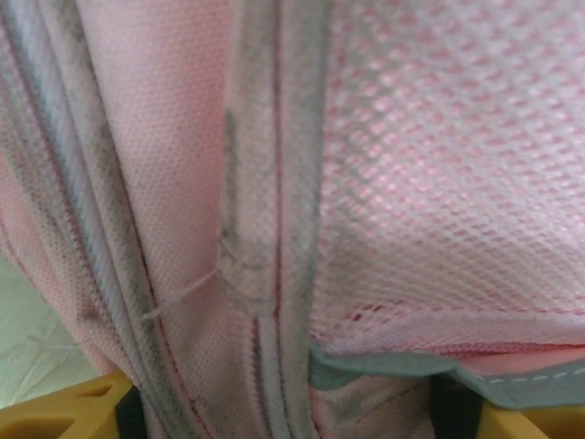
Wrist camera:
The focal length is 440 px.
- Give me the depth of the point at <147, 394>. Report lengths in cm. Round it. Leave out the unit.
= 8
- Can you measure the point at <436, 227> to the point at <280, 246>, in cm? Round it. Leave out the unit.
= 2
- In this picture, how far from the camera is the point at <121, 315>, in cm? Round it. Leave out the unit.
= 7
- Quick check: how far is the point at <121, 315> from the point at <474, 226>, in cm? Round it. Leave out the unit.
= 6
